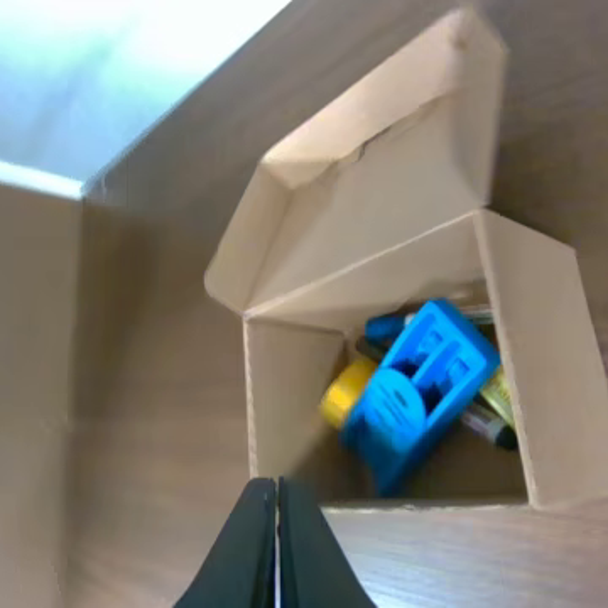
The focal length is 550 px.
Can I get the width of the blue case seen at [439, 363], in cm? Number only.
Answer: 5.5
